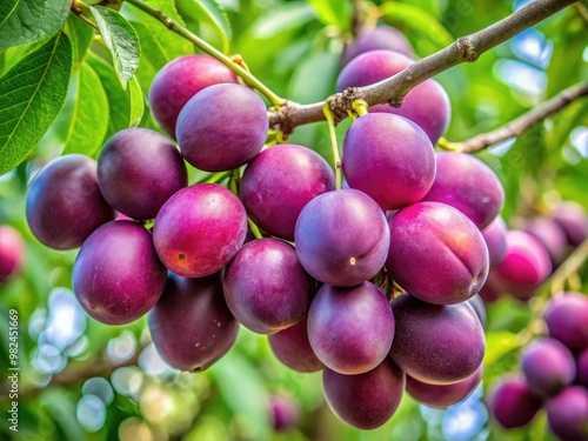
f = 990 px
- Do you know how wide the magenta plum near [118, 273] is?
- 0.040 m
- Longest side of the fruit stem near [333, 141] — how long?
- 0.037 m
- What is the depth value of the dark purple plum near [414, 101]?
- 0.450 m
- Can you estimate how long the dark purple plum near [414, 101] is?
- 0.052 m
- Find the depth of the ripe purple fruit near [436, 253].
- 0.378 m
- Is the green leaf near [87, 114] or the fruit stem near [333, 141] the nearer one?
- the fruit stem
